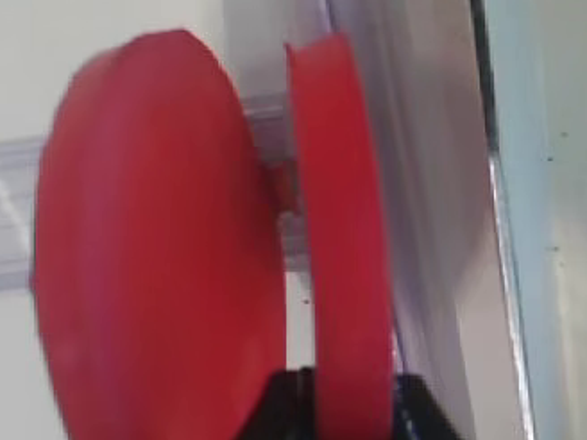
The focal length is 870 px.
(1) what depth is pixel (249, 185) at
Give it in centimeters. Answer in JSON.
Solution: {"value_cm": 16.4}
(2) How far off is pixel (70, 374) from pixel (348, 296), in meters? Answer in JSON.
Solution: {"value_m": 0.035}
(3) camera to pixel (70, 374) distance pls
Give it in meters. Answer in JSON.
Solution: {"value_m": 0.104}
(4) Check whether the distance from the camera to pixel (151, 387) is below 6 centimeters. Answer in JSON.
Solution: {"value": false}
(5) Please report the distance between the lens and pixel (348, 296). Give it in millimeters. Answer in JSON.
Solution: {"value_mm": 93}
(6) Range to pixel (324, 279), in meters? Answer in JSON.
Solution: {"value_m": 0.094}
